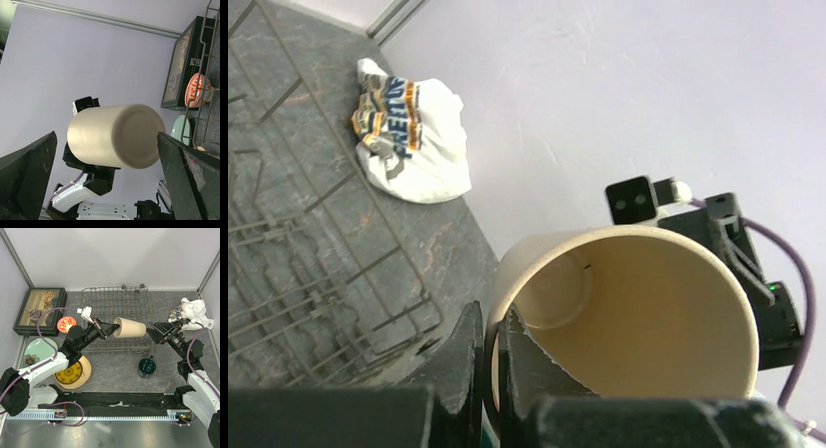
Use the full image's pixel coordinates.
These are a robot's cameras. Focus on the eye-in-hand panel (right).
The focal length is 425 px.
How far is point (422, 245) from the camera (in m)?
0.592
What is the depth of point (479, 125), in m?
0.768
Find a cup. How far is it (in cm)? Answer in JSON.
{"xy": [632, 313], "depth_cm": 19.4}
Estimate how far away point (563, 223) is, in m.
0.751
